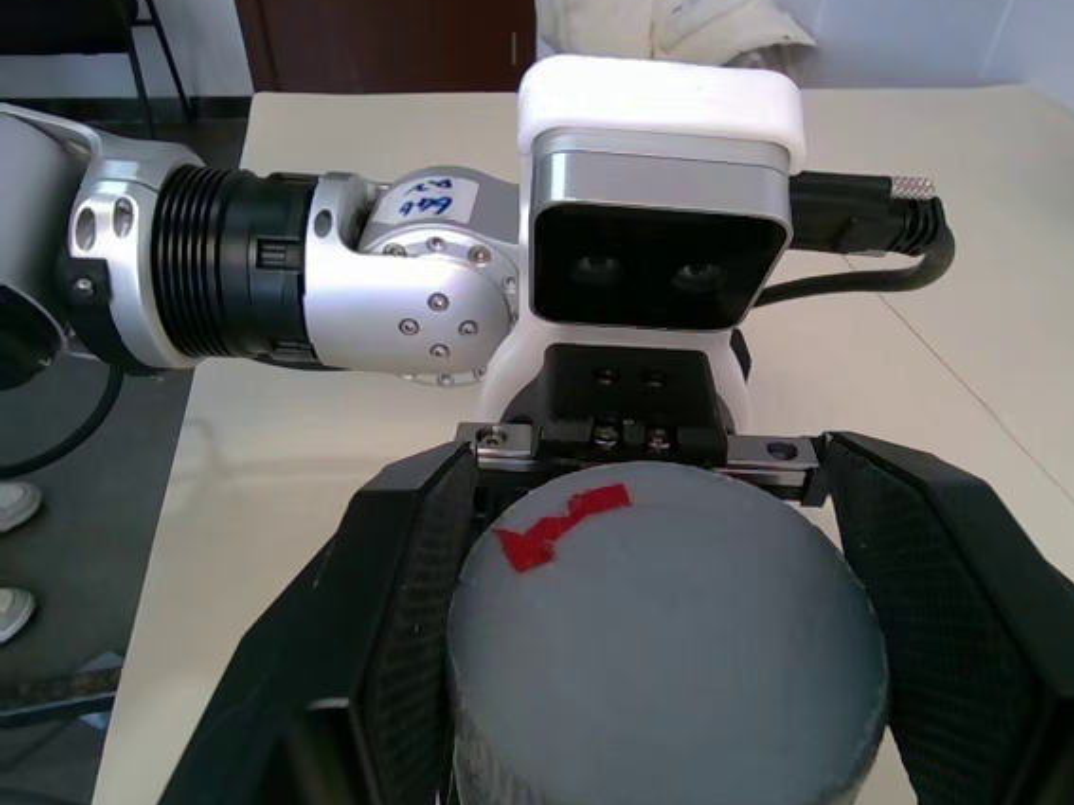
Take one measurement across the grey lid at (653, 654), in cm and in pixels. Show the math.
Actual size ≈ 4.4 cm
Endpoints: (451, 656), (881, 653)
Size in the image = sqrt((881 - 451)^2 + (656 - 653)^2) = 430 px
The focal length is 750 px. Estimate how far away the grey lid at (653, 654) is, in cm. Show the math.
Distance from the camera = focal length * actual size / size in the image = 750 * 4.4 / 430 = 7.7 cm
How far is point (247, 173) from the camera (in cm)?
21.0
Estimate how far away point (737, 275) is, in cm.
12.7
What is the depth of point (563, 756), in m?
0.067
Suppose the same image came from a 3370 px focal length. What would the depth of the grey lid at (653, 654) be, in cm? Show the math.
Distance from the camera = focal length * actual size / size in the image = 3370 * 4.4 / 430 = 34.5 cm
